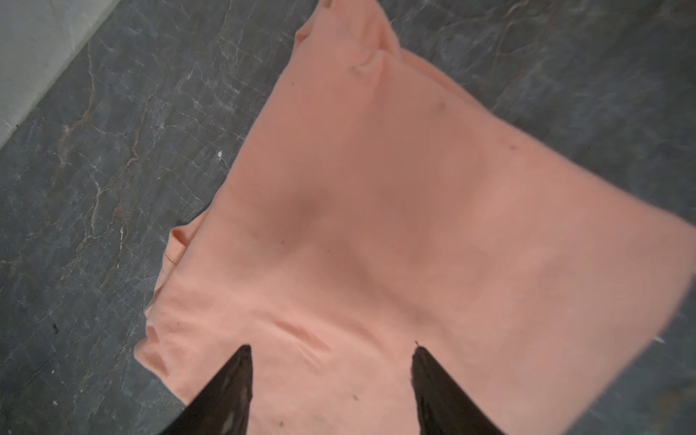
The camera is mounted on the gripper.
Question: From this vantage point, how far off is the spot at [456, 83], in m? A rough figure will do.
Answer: 0.15 m

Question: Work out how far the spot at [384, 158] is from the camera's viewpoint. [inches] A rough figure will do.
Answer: 6 in

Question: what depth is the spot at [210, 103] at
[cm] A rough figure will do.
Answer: 19 cm

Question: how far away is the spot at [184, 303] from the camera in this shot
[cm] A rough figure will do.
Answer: 18 cm

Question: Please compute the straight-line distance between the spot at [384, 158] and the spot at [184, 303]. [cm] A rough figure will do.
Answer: 17 cm

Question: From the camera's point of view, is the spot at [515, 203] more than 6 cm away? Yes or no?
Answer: yes

